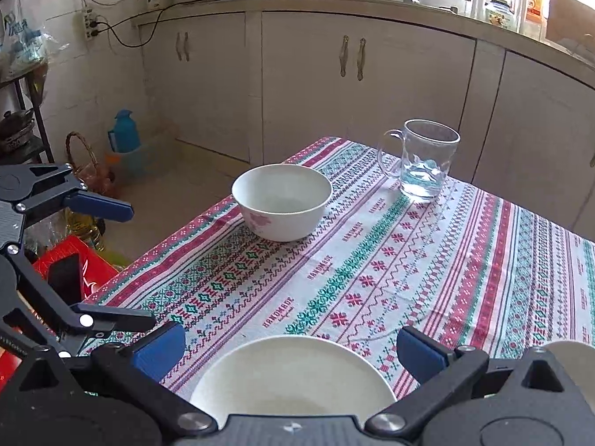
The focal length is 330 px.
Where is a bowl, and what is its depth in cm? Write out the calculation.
Position in the image: (282, 200)
Edges: (237, 202), (326, 202)
Apparent size = 326 − 237 = 89 px
Real size ≈ 10.0 cm
Depth = focal length × real size / apparent size = 330 × 10.0 / 89 = 37.1 cm
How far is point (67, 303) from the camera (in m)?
0.44
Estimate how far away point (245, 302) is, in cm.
30.3
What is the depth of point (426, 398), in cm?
6.6
